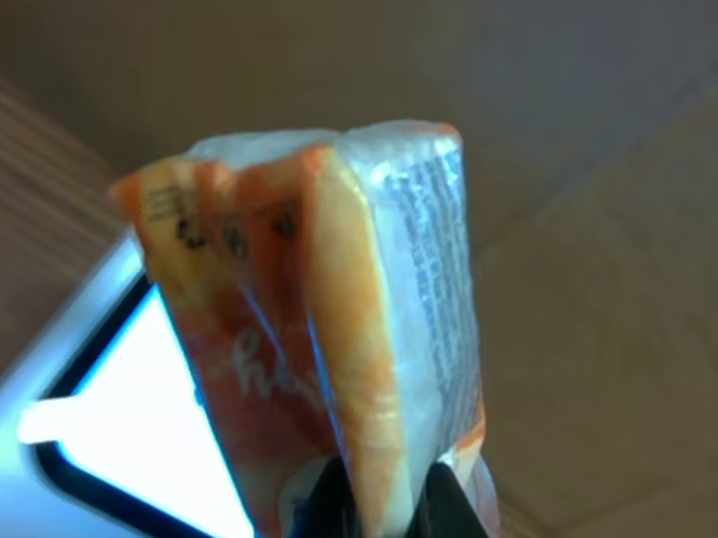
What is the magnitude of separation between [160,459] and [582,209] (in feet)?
0.527

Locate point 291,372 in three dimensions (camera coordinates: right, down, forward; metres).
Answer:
(-0.010, 0.015, 0.087)

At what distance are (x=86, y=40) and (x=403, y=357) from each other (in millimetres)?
245

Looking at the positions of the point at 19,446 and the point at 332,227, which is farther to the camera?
the point at 19,446

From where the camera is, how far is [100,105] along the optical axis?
0.273 metres

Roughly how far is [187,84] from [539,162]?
0.481ft

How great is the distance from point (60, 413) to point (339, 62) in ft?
0.493

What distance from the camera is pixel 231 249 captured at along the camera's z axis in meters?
0.082

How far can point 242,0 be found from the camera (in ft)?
0.727

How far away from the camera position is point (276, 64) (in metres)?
0.228

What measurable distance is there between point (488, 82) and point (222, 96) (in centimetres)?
10.9

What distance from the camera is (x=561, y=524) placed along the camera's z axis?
0.965 feet

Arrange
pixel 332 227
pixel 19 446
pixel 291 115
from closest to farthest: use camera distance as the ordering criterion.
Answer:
pixel 332 227 < pixel 19 446 < pixel 291 115

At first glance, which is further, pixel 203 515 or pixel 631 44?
pixel 631 44

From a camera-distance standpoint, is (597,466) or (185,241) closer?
(185,241)

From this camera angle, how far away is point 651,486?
265mm

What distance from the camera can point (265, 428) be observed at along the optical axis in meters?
0.094

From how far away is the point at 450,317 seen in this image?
8.7 cm

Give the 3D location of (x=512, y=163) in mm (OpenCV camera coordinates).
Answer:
(56, -38, 212)

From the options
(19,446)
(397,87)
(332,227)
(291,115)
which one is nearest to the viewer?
(332,227)

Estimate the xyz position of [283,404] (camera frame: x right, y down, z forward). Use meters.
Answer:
(-0.011, 0.021, 0.092)

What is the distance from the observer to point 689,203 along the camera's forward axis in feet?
0.635

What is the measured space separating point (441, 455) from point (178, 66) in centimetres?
21.2
